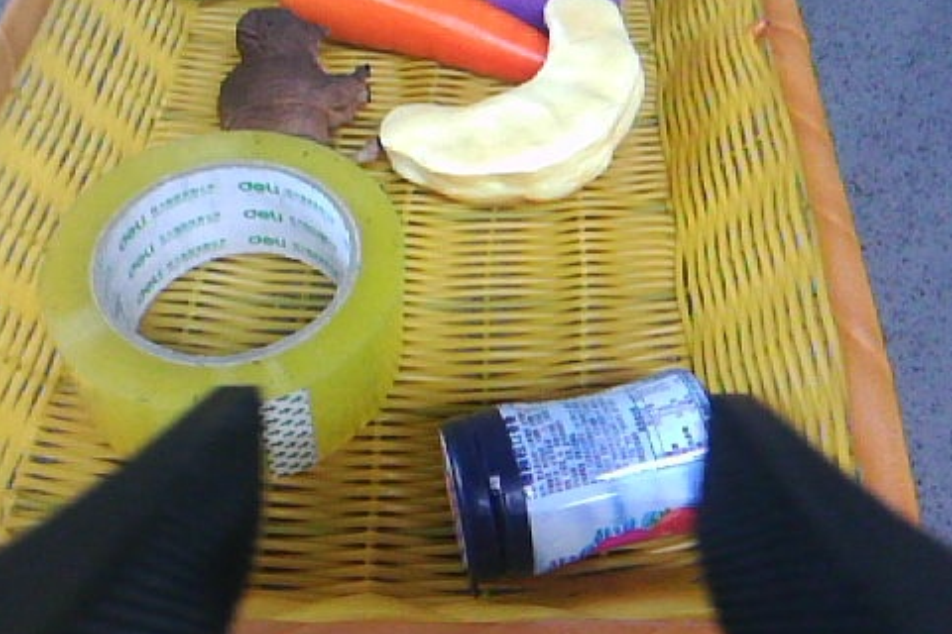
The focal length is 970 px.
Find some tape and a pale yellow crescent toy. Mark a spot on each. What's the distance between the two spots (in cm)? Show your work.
Tape: pixel (227, 298), depth: about 35.2 cm
Pale yellow crescent toy: pixel (530, 113), depth: about 36.5 cm
Gap in the image plane: about 12.9 cm
Depth gap = 36.5 - 35.2 = 1.3 cm
Distance = sqrt(gap in the image plane^2 + depth gap^2) = sqrt(12.9^2 + 1.3^2) = 13.0 cm
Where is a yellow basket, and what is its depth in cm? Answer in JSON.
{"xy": [788, 187], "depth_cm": 32.8}
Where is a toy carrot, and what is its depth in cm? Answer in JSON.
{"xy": [401, 2], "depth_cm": 40.6}
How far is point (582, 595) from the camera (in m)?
0.27
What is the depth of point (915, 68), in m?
0.45
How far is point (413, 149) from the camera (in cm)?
36.7
